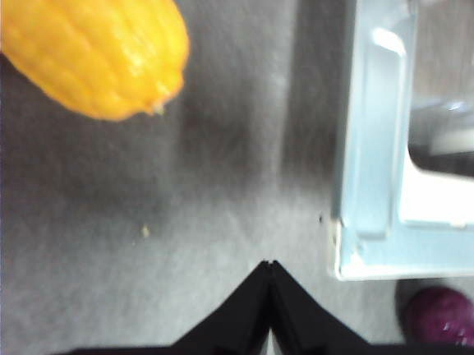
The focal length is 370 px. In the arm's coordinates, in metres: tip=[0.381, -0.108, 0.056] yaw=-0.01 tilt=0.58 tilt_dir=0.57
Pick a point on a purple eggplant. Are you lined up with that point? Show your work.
Purple eggplant: at (448, 316)
Going straight down, the gripper lands at: (218, 259)
Offset right in the picture ~ 0.113 m
Offset up in the picture ~ -0.037 m
Picture right, in the arm's axes = (cos(yaw), sin(yaw)) = (cos(-0.01), sin(-0.01)) = (1.000, -0.010)
Picture up, in the arm's axes = (-sin(yaw), cos(yaw)) = (0.010, 1.000)
Move = offset right * picture right + offset up * picture up = 0.113 * (1.000, -0.010) + (-0.037) * (0.010, 1.000) = (0.113, -0.038) m
Target = tip + move = (0.381, -0.108) + (0.113, -0.038) = (0.494, -0.146) m
Distance to move = sqrt(0.113**2 + (-0.038)**2) = 0.119 m
Lined up (within 0.02 m)? 0.119 >= 0.02, so no
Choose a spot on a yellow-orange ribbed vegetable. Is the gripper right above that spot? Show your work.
Yellow-orange ribbed vegetable: at (98, 54)
Going straight down, the gripper lands at: (218, 259)
Offset right in the picture ~ -0.050 m
Offset up in the picture ~ 0.071 m
Picture right, in the arm's axes = (cos(yaw), sin(yaw)) = (cos(-0.01), sin(-0.01)) = (1.000, -0.010)
Picture up, in the arm's axes = (-sin(yaw), cos(yaw)) = (0.010, 1.000)
Move = offset right * picture right + offset up * picture up = -0.050 * (1.000, -0.010) + 0.071 * (0.010, 1.000) = (-0.049, 0.071) m
Target = tip + move = (0.381, -0.108) + (-0.049, 0.071) = (0.332, -0.037) m
Distance to move = sqrt((-0.049)**2 + 0.071**2) = 0.086 m
Lined up (within 0.02 m)? 0.086 >= 0.02, so no
